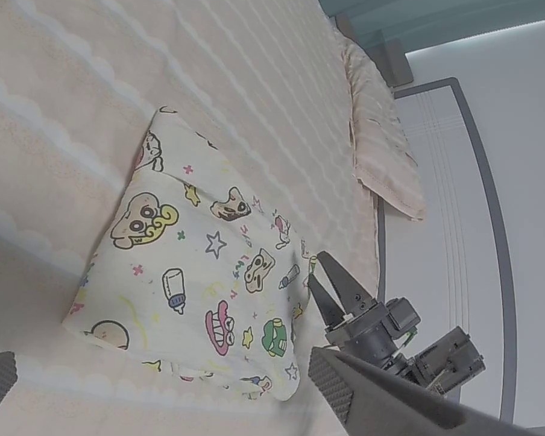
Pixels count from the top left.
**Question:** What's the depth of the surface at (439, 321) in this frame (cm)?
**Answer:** approx. 100.4 cm

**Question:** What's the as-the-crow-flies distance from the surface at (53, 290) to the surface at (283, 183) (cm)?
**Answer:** approx. 38.5 cm

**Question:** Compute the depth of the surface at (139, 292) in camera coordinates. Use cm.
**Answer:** approx. 19.6 cm

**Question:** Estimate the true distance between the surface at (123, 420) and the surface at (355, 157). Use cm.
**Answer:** approx. 91.8 cm

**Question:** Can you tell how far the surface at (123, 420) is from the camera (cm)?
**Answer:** approx. 20.0 cm

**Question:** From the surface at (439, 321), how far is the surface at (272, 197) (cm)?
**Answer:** approx. 85.9 cm

